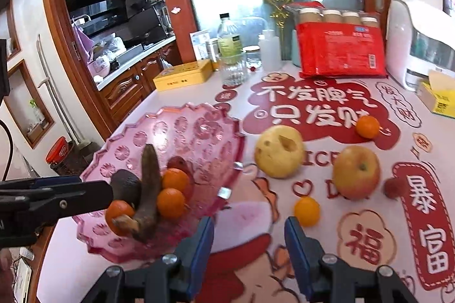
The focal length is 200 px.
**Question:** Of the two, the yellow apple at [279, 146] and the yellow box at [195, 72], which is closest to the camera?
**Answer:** yellow apple

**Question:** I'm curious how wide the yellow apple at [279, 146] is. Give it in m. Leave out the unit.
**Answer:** 0.064

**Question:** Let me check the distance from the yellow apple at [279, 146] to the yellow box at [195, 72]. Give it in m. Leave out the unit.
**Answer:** 0.435

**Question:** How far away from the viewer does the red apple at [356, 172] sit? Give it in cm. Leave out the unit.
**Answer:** 20.4

